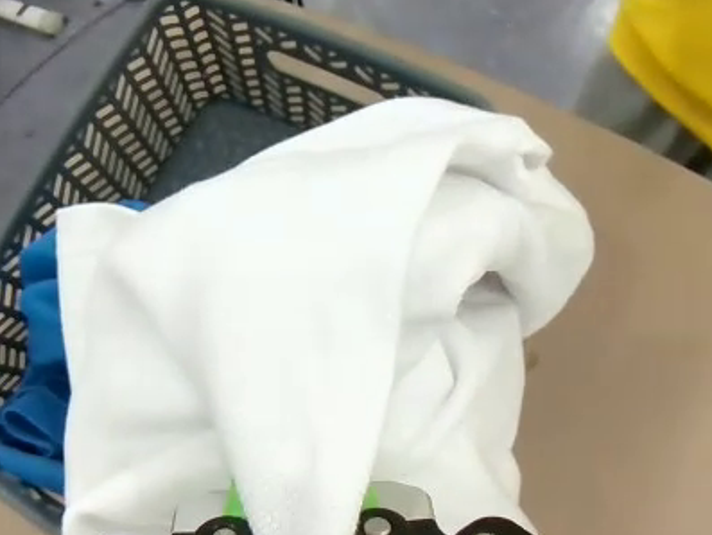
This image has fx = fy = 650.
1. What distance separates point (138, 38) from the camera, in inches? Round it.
14
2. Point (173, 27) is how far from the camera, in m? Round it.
0.38
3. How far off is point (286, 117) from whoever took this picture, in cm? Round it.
46
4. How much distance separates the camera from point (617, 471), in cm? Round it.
41
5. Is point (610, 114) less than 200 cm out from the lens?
yes
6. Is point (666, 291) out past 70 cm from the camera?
no
